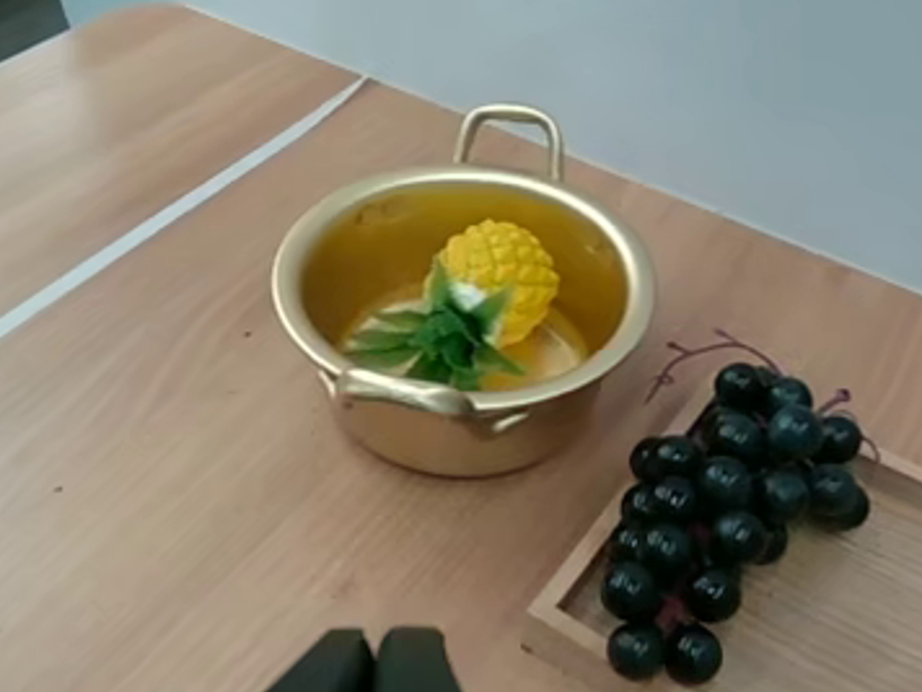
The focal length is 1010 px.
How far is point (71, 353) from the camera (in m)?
0.492
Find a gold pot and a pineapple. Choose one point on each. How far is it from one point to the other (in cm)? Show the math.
Gold pot: at (374, 234), depth ≈ 49.1 cm
Pineapple: at (490, 288), depth ≈ 45.8 cm
Offset across the image ≈ 6.4 cm
Depth offset = 49.1 − 45.8 = 3.3 cm
Distance = √(offset across the image² + depth offset²) = √(6.4² + 3.3²) = 7.2 cm
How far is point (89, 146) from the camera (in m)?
0.617
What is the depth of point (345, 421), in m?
0.444
